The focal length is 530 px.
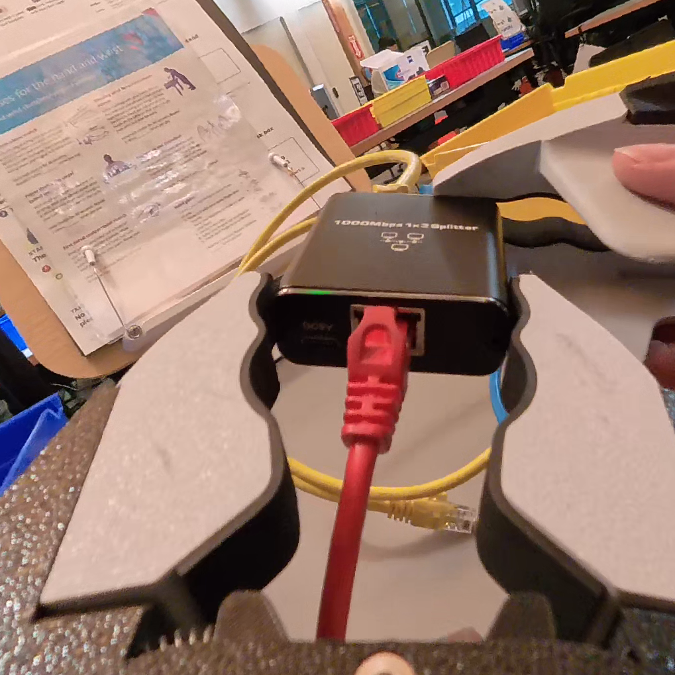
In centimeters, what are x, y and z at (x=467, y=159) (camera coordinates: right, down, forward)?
(3.9, -5.2, 14.9)

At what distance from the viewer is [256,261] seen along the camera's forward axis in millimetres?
302

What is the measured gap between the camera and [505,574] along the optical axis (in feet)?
0.242

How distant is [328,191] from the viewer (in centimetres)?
51.6

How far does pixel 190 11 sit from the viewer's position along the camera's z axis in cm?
55.9

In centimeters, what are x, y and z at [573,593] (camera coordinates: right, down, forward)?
(2.9, 3.1, 6.3)

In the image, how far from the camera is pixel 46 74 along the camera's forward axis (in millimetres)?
524

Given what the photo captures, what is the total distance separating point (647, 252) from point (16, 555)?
0.407ft

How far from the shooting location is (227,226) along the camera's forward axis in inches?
19.82

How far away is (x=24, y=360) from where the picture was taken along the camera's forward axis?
0.837 m

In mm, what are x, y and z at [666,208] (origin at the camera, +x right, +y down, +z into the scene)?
(79, -31, 118)

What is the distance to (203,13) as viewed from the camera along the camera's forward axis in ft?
1.835

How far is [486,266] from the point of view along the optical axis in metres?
0.121
